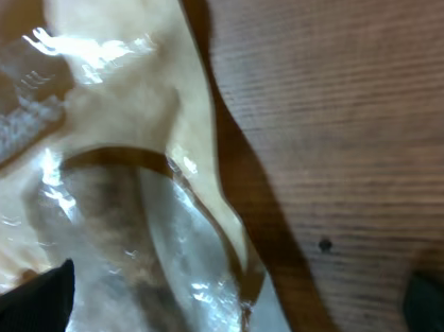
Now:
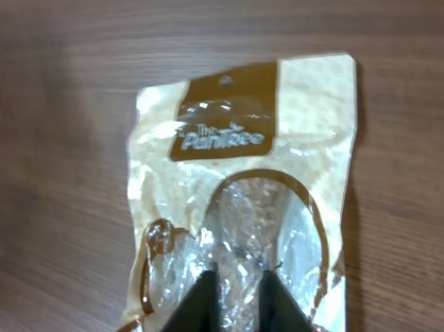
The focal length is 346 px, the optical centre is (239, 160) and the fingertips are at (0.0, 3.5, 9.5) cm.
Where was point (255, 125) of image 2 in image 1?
[45, 84]
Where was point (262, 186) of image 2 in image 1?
[81, 184]
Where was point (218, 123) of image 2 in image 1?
[5, 105]
